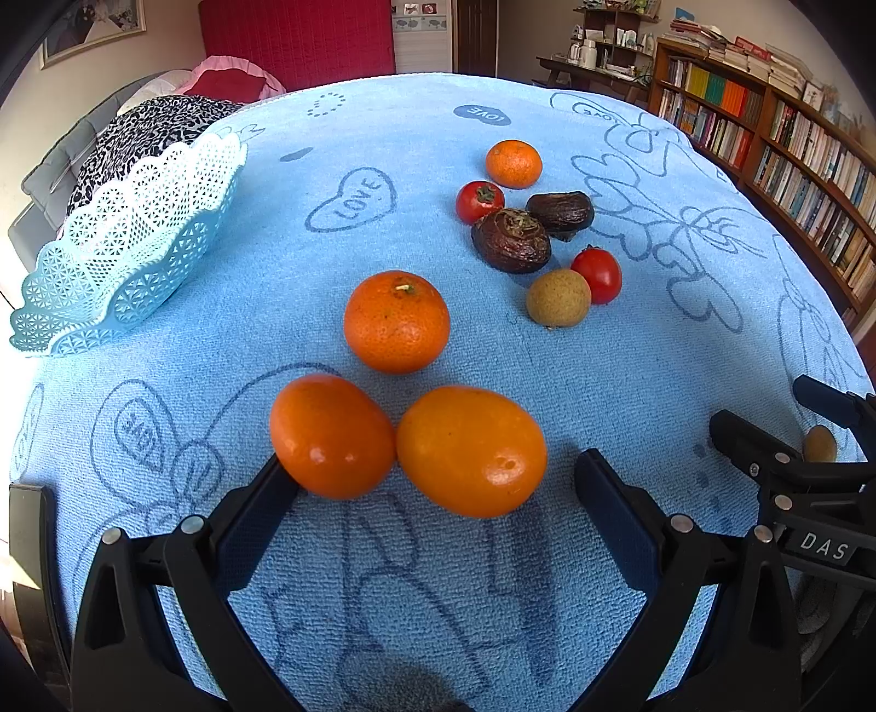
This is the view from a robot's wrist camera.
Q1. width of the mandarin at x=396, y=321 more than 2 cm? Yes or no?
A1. yes

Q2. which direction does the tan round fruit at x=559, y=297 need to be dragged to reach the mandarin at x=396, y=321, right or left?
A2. left

